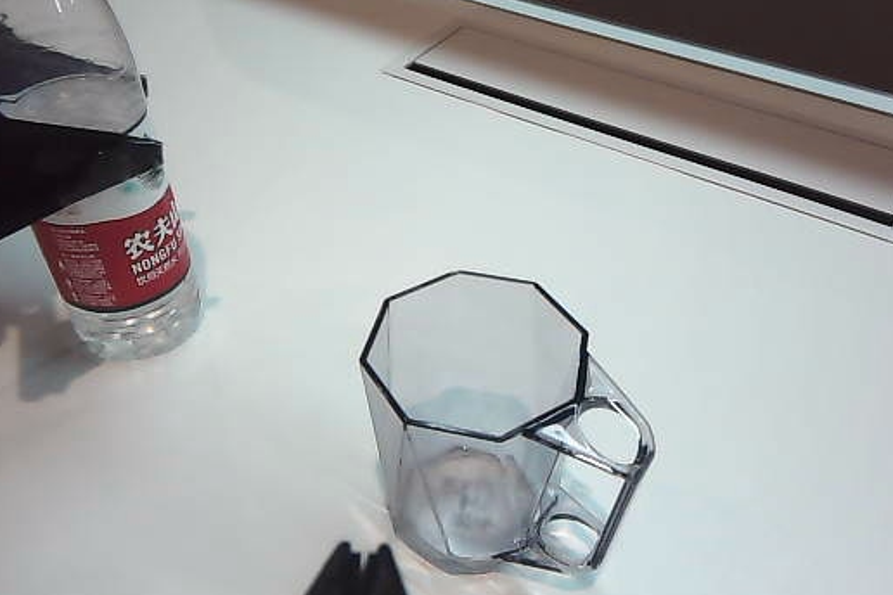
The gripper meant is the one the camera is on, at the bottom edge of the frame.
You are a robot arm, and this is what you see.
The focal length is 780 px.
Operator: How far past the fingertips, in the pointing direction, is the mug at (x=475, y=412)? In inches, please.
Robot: 7.6 inches
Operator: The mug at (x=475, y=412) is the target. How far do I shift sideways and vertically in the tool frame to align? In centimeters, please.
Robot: right 1.9 centimeters, down 14.5 centimeters
